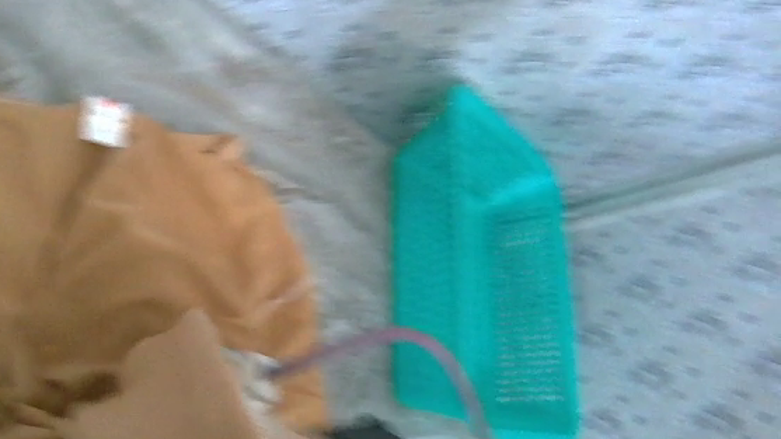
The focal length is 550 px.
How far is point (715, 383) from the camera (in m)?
0.65
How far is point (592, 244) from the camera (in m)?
0.79
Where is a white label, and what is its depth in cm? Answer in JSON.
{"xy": [104, 121], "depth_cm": 35.1}
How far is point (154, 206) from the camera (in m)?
0.37
